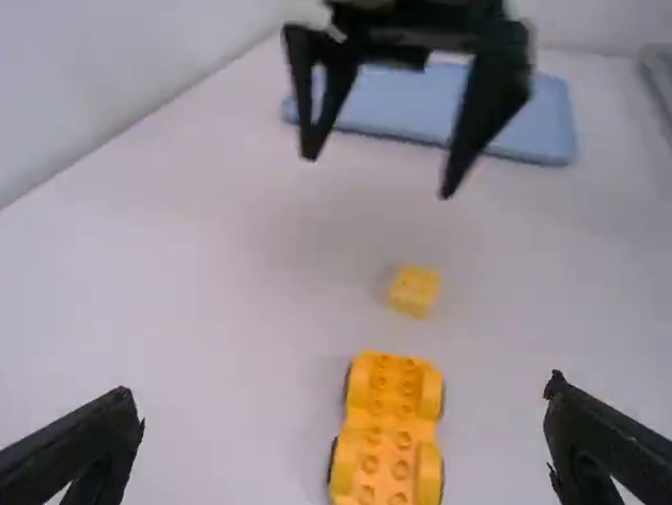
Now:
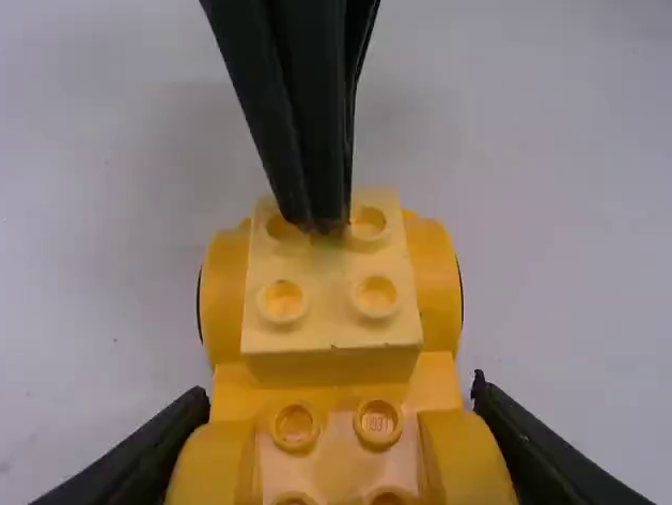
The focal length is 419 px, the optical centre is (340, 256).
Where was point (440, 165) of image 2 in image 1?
[517, 348]
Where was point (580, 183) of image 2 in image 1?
[589, 379]
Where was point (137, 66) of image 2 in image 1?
[372, 248]
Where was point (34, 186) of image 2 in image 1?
[324, 303]
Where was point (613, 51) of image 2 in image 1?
[640, 306]
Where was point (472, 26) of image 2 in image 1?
[558, 267]
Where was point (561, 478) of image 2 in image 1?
on the gripper
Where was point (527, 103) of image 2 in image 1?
[575, 325]
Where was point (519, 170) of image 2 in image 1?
[558, 363]
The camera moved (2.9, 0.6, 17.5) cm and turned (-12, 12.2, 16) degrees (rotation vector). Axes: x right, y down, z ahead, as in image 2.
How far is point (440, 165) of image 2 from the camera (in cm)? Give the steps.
Same point in image 1: (517, 348)
Lens distortion: small
Corrected for the turn = (517, 348) rotated by (12, -12.2, -16) degrees = (423, 220)
Disparity in y = 220 - 165 = 55 px
Pixels from centre = 220 - 256 = -36 px
Depth = (focal length * move down - pixels from centre * move ahead) / disparity = (419 * 0.6 - (-36) * 17.5) / 55 = (251.4 - (-630)) / 55 = 881.4 / 55 = 16.0 cm
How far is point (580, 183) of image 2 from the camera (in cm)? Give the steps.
Same point in image 1: (589, 379)
Lens distortion: small
Corrected for the turn = (589, 379) rotated by (12, -12.2, -16) degrees = (487, 229)
Disparity in x = 487 - 580 = -93 px
Pixels from centre = 487 - 340 = 147 px
Depth = (focal length * move right - pixels from centre * move ahead) / disparity = (419 * 2.9 - 147 * 17.5) / (-93) = (1215.1 - 2572.5) / (-93) = -1357.4 / (-93) = 14.6 cm
